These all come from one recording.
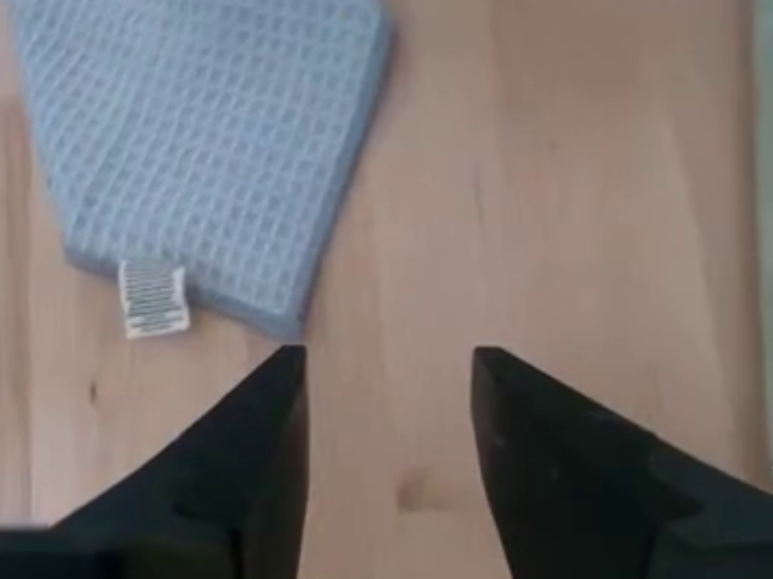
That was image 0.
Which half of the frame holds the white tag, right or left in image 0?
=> left
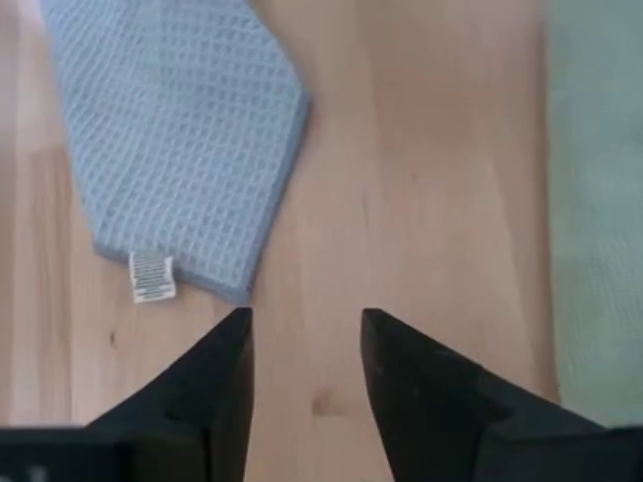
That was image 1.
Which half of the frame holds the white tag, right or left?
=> left
